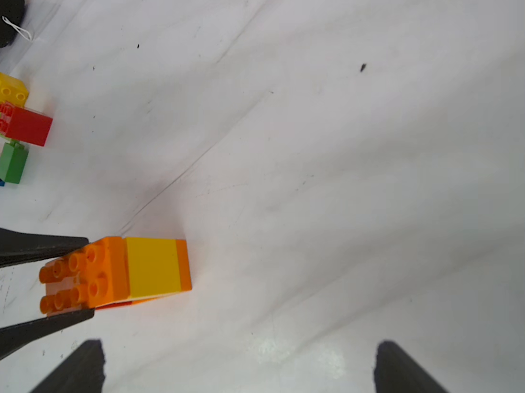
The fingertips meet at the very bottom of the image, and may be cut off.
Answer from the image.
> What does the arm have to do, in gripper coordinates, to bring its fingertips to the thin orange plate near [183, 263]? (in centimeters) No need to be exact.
left: 4 / down: 5 / forward: 10
